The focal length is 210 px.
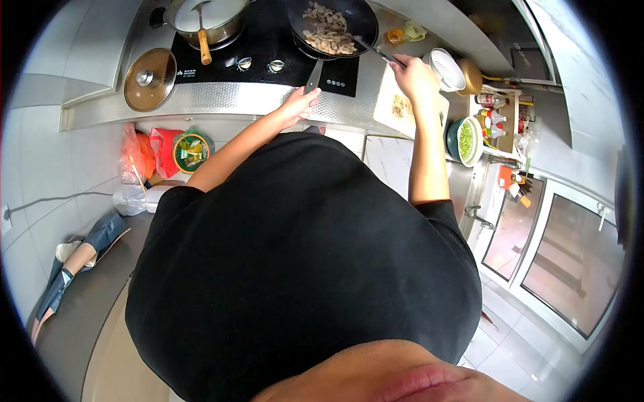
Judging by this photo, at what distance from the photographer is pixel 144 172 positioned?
981 millimetres

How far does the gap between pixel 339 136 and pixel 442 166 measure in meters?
1.648

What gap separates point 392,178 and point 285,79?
84.8 centimetres

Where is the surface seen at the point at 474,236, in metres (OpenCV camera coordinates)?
(1.095, 0.269, 1.092)

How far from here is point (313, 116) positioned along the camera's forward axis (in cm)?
69.6

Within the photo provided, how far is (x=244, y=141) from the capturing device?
393 millimetres

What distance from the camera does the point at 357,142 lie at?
171.0cm

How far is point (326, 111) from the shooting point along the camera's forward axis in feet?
2.301

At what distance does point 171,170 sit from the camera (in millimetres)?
1132

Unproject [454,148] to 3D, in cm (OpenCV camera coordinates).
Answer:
(68.9, -24.1, 83.1)

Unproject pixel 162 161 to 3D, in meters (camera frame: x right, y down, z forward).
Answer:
(-0.954, -0.222, 1.034)

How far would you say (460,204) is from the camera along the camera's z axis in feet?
3.915

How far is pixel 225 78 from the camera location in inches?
22.66

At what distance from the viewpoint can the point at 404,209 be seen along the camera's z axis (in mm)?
269
